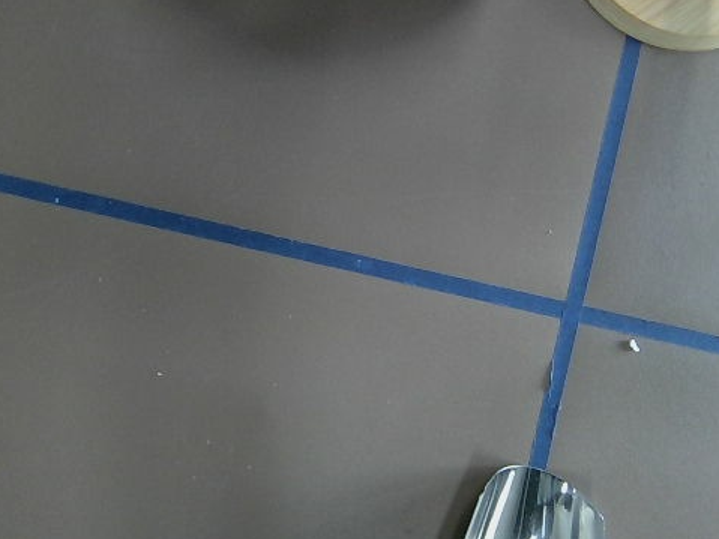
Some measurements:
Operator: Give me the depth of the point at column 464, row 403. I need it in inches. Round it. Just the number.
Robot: 15
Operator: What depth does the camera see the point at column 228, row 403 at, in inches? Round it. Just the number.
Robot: 15
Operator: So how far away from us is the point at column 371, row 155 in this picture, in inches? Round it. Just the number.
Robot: 15
